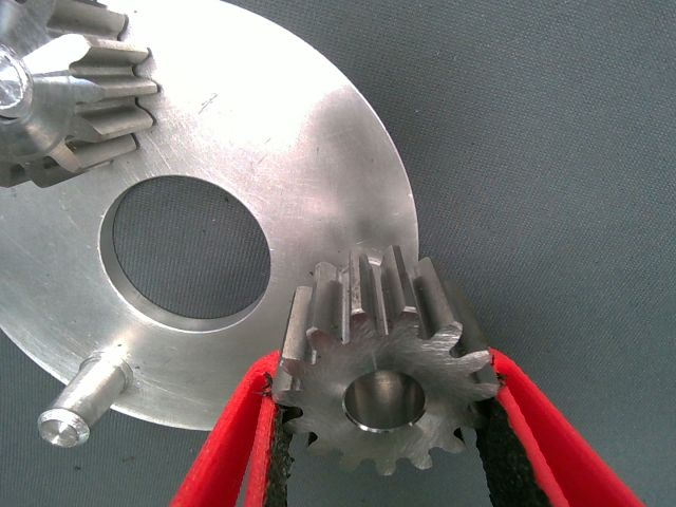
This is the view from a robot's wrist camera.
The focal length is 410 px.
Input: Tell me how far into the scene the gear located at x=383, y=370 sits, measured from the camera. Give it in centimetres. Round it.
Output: 7 cm.
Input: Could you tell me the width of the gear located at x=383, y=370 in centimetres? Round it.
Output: 4 cm.
